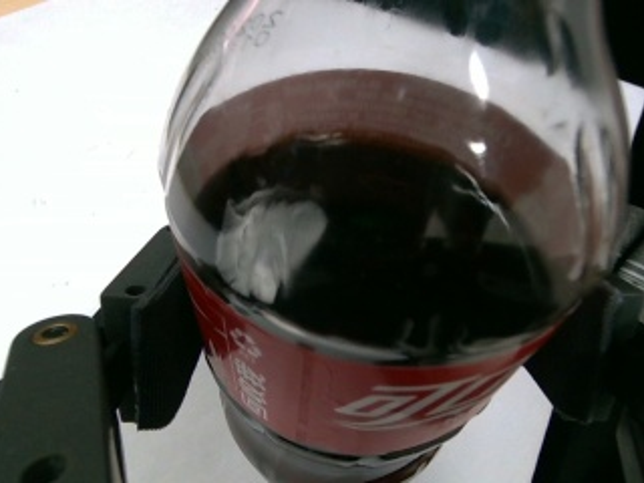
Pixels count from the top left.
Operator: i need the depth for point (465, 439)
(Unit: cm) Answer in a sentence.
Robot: The z-distance from the camera to point (465, 439) is 18.1 centimetres.
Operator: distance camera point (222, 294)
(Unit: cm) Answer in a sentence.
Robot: Point (222, 294) sits 6.4 centimetres from the camera.
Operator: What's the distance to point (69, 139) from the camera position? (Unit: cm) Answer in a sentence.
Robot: The camera sees point (69, 139) at a depth of 28.3 centimetres.
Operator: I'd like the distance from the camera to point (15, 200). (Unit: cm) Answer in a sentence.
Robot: From the viewpoint of this photo, point (15, 200) is 24.6 centimetres away.
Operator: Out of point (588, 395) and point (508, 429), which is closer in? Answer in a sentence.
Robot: Out of point (588, 395) and point (508, 429), closest to the camera is point (588, 395).
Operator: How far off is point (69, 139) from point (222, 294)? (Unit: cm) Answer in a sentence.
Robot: Measured in 3D, the distance from point (222, 294) to point (69, 139) is 27.6 centimetres.
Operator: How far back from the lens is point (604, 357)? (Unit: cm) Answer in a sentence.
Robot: The depth of point (604, 357) is 7.7 centimetres.
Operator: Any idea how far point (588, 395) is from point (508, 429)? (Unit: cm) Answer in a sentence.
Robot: Point (588, 395) and point (508, 429) are 12.2 centimetres apart.
